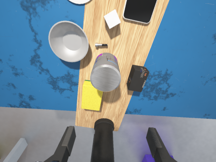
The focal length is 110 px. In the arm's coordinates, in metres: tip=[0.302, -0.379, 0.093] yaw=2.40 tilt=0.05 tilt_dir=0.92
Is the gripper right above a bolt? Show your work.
Bolt: pixel (100, 45)
Where the gripper would land: (110, 81)
Error right in the picture ≈ -0.028 m
Error up in the picture ≈ 0.064 m
Picture right, in the arm's axes = (cos(yaw), sin(yaw)) = (cos(2.40), sin(2.40)) = (-0.737, 0.675)
Picture up, in the arm's axes = (-sin(yaw), cos(yaw)) = (-0.675, -0.737)
Move = error right × picture right + error up × picture up = -0.028 × (-0.737, 0.675) + 0.064 × (-0.675, -0.737) = (-0.023, -0.066) m
Target = tip + move = (0.302, -0.379) + (-0.023, -0.066) = (0.279, -0.445) m
Distance to move = √((-0.023)² + (-0.066)²) = 0.070 m
Lined up (within 0.02 m)? 0.070 ≥ 0.02, so no
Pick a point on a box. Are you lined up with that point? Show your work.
Box: pixel (137, 78)
Where the gripper would land: (110, 81)
Error right in the picture ≈ 0.084 m
Error up in the picture ≈ -0.027 m, after correcting for the viewing angle (in raw pixels, the point is above the landing spot)
Picture right, in the arm's axes = (cos(yaw), sin(yaw)) = (cos(2.40), sin(2.40)) = (-0.737, 0.675)
Picture up, in the arm's axes = (-sin(yaw), cos(yaw)) = (-0.675, -0.737)
Move = error right × picture right + error up × picture up = 0.084 × (-0.737, 0.675) + (-0.027) × (-0.675, -0.737) = (-0.044, 0.077) m
Target = tip + move = (0.302, -0.379) + (-0.044, 0.077) = (0.258, -0.302) m
Distance to move = √((-0.044)² + 0.077²) = 0.089 m
Lined up (within 0.02 m)? 0.089 ≥ 0.02, so no
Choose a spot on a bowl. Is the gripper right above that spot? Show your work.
Bowl: pixel (68, 41)
Where the gripper would land: (110, 81)
Error right in the picture ≈ -0.120 m
Error up in the picture ≈ 0.072 m
Picture right, in the arm's axes = (cos(yaw), sin(yaw)) = (cos(2.40), sin(2.40)) = (-0.737, 0.675)
Picture up, in the arm's axes = (-sin(yaw), cos(yaw)) = (-0.675, -0.737)
Move = error right × picture right + error up × picture up = -0.120 × (-0.737, 0.675) + 0.072 × (-0.675, -0.737) = (0.040, -0.134) m
Target = tip + move = (0.302, -0.379) + (0.040, -0.134) = (0.342, -0.513) m
Distance to move = √(0.040² + (-0.134)²) = 0.140 m
Lined up (within 0.02 m)? 0.140 ≥ 0.02, so no
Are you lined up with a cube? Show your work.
Cube: pixel (112, 19)
Where the gripper would land: (110, 81)
Error right in the picture ≈ 0.004 m
Error up in the picture ≈ 0.129 m
Picture right, in the arm's axes = (cos(yaw), sin(yaw)) = (cos(2.40), sin(2.40)) = (-0.737, 0.675)
Picture up, in the arm's axes = (-sin(yaw), cos(yaw)) = (-0.675, -0.737)
Move = error right × picture right + error up × picture up = 0.004 × (-0.737, 0.675) + 0.129 × (-0.675, -0.737) = (-0.090, -0.092) m
Target = tip + move = (0.302, -0.379) + (-0.090, -0.092) = (0.212, -0.471) m
Distance to move = √((-0.090)² + (-0.092)²) = 0.129 m
Lined up (within 0.02 m)? 0.129 ≥ 0.02, so no
